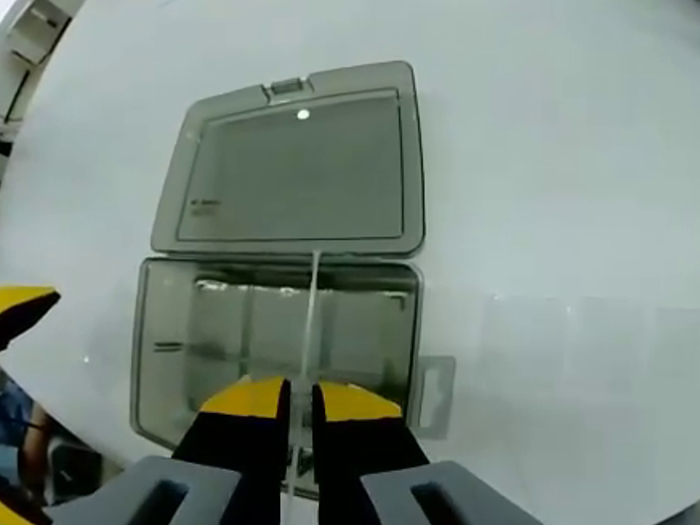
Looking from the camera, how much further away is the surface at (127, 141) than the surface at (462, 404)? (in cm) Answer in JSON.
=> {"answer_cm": 10.8}
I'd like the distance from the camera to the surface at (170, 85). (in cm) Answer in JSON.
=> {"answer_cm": 27.1}
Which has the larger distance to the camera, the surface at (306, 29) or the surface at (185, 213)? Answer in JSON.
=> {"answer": "surface at (306, 29)"}
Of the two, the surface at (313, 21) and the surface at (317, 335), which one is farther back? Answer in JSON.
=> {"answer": "surface at (313, 21)"}
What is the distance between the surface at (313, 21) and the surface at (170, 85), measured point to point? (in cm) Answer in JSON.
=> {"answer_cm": 15.8}
